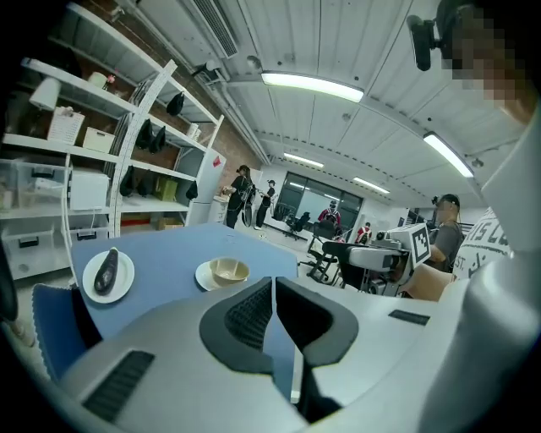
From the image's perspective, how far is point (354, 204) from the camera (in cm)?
464.3

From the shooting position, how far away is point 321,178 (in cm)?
482.9

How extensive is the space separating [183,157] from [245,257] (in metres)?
1.924

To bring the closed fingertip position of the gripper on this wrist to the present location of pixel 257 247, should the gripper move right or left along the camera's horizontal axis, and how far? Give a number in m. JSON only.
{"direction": "left", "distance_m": 0.083}

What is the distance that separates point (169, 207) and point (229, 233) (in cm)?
108.3

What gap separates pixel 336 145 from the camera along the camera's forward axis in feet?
8.820

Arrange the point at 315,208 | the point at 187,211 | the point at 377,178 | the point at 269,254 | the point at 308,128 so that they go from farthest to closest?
the point at 315,208, the point at 377,178, the point at 308,128, the point at 187,211, the point at 269,254

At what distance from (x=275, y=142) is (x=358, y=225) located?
4.357 m

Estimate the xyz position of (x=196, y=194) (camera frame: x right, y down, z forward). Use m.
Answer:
(-0.972, -0.259, 1.521)

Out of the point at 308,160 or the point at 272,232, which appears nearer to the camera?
the point at 308,160

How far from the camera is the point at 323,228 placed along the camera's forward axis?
2488 mm

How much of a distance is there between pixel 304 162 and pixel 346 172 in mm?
1558

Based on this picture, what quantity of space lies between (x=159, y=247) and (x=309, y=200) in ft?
17.004

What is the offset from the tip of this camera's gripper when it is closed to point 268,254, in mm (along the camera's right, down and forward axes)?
(-22, 153, 538)

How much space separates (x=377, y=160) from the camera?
2.382 m

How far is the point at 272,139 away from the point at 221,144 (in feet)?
4.941

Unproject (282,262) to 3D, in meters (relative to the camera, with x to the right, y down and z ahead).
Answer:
(0.058, 0.235, 0.601)

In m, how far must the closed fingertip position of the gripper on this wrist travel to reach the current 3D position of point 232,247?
0.520

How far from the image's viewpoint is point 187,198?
5.112ft

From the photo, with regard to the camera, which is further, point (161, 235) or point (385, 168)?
point (385, 168)

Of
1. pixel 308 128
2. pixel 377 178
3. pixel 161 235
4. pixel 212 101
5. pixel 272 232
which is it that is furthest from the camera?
pixel 272 232

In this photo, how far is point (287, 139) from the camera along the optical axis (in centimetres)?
322.0

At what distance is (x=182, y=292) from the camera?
23.5cm

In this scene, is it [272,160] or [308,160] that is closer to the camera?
[308,160]

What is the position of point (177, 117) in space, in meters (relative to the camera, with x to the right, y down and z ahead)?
(-1.355, -1.413, 1.342)

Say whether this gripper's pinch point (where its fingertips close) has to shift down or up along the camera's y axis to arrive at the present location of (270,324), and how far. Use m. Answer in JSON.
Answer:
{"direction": "down", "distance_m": 0.203}

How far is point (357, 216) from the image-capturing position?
461.7 cm
